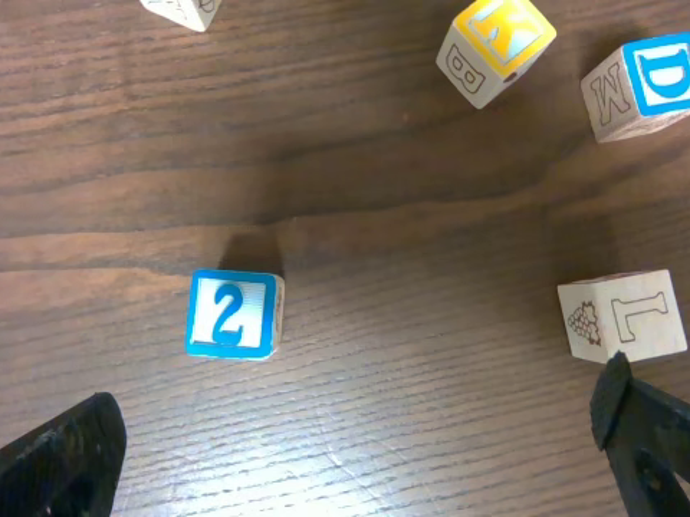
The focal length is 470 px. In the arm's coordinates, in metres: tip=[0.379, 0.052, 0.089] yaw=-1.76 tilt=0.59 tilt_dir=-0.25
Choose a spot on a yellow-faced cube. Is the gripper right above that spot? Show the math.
Yellow-faced cube: pixel (502, 33)
Spot straight below the gripper: (339, 378)
Gap right in the image: about 0.059 m
Gap up in the image: about 0.132 m
Image right, in the arm's axes = (cos(yaw), sin(yaw)) = (cos(-1.76), sin(-1.76)) = (-0.188, -0.982)
Image up, in the arm's axes = (-sin(yaw), cos(yaw)) = (0.982, -0.188)
Move = gap right * image right + gap up * image up = 0.059 * (-0.188, -0.982) + 0.132 * (0.982, -0.188) = (0.119, -0.083) m
Target = tip + move = (0.379, 0.052) + (0.119, -0.083) = (0.498, -0.031) m
Distance to move = sqrt(0.119^2 + (-0.083)^2) = 0.145 m
Lined up (within 0.02 m)? 0.145 >= 0.02, so no
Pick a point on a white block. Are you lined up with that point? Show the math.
White block: pixel (620, 309)
Spot straight below the gripper: (339, 378)
Gap right in the image: about 0.101 m
Gap up in the image: about 0.027 m
Image right, in the arm's axes = (cos(yaw), sin(yaw)) = (cos(-1.76), sin(-1.76)) = (-0.188, -0.982)
Image up, in the arm's axes = (-sin(yaw), cos(yaw)) = (0.982, -0.188)
Move = gap right * image right + gap up * image up = 0.101 * (-0.188, -0.982) + 0.027 * (0.982, -0.188) = (0.008, -0.104) m
Target = tip + move = (0.379, 0.052) + (0.008, -0.104) = (0.387, -0.052) m
Distance to move = sqrt(0.008^2 + (-0.104)^2) = 0.104 m
Lined up (within 0.02 m)? 0.104 >= 0.02, so no
